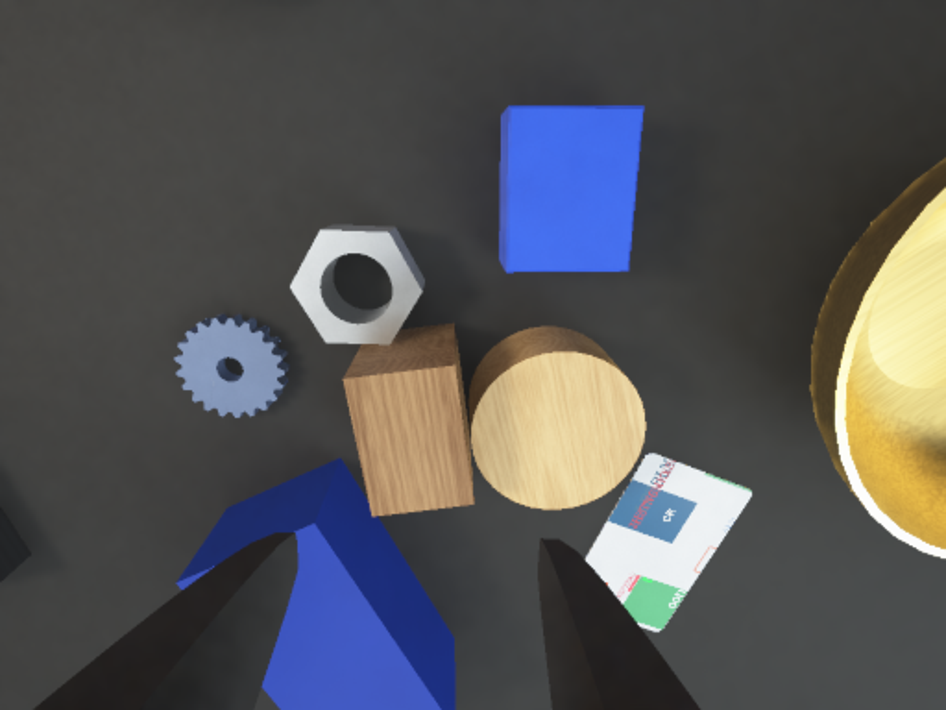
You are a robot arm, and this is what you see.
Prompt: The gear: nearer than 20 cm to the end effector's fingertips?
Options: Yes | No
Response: Yes

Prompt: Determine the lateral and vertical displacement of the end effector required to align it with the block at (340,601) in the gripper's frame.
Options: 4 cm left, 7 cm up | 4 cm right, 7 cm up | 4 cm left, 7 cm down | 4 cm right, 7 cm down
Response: 4 cm left, 7 cm down

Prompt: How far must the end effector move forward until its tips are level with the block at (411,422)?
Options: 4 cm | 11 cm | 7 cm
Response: 7 cm

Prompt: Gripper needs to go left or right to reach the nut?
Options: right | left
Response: left

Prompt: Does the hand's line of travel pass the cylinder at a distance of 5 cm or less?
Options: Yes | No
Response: Yes

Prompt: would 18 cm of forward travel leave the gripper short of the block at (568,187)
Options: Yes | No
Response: No

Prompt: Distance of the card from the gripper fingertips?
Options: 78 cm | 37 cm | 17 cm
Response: 17 cm

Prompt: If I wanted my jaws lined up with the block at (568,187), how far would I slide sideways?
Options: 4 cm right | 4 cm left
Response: 4 cm right

